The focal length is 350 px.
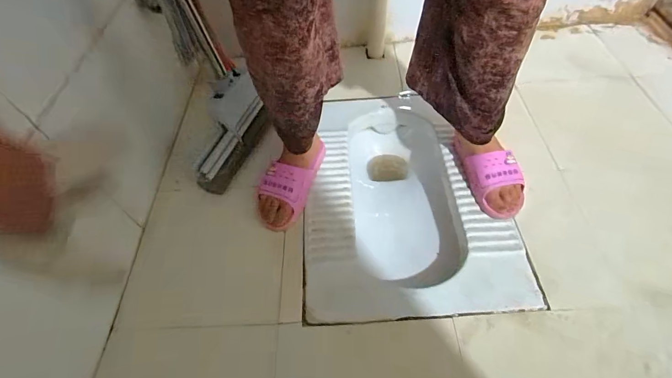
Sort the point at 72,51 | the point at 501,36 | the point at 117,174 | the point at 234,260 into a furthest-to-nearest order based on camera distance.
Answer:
the point at 234,260 → the point at 117,174 → the point at 72,51 → the point at 501,36

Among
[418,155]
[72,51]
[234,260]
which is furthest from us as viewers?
[418,155]

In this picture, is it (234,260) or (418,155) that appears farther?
(418,155)

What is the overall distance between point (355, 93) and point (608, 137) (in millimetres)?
631

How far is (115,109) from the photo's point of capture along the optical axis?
0.671m

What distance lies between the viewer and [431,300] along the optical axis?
0.608 m

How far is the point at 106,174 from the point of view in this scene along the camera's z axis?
659 mm

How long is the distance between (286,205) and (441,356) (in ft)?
1.252

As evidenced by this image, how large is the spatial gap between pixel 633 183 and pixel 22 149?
1081mm

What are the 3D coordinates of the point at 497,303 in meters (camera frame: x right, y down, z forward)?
(0.277, 0.196, 0.595)

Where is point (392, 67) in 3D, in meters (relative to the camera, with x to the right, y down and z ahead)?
(0.158, -0.340, 0.970)

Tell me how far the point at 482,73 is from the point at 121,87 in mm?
669

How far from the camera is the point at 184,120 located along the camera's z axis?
2.685ft

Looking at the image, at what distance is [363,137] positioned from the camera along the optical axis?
99.1 cm

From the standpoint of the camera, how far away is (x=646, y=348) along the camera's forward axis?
21.17 inches

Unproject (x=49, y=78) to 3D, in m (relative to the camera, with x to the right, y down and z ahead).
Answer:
(-0.466, -0.179, 0.563)

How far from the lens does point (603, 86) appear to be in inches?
35.50

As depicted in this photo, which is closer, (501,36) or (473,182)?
(501,36)

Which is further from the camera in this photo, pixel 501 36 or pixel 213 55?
pixel 213 55

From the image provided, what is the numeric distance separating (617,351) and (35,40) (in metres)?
1.052

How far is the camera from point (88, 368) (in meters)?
0.555

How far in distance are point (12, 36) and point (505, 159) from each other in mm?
853

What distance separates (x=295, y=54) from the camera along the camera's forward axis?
512 millimetres
